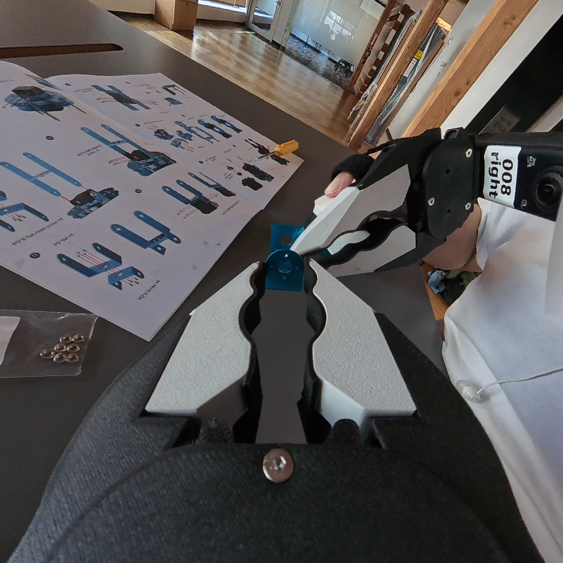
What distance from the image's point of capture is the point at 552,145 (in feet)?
0.458

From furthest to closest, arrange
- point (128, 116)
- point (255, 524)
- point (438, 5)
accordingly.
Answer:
point (438, 5) > point (128, 116) > point (255, 524)

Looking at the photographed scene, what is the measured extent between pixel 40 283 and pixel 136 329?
0.211 feet

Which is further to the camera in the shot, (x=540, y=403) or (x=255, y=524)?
(x=540, y=403)

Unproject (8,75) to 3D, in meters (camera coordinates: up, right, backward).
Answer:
(0.195, -0.258, -0.252)

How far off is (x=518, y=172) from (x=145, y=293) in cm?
26.3

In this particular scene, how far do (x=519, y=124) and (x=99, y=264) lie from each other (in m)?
5.513

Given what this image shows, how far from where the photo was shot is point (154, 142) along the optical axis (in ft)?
1.010

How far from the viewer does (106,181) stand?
0.230m

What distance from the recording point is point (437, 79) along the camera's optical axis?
4481 millimetres

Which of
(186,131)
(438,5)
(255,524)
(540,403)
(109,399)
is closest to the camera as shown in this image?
(255,524)

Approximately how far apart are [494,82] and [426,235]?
5349 millimetres

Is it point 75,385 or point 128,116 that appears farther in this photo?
point 128,116

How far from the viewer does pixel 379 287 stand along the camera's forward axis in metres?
0.309

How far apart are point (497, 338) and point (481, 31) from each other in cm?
256.0

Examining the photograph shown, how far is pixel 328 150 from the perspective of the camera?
0.560 meters

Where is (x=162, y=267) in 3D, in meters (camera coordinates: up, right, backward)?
(0.010, -0.094, -0.205)

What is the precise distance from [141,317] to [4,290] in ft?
0.242

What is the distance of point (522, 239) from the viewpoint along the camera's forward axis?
26.3cm

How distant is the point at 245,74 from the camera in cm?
454.5

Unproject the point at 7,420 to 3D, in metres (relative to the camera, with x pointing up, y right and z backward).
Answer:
(-0.065, -0.127, -0.120)

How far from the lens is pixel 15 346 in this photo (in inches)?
5.42

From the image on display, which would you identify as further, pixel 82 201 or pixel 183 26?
pixel 183 26
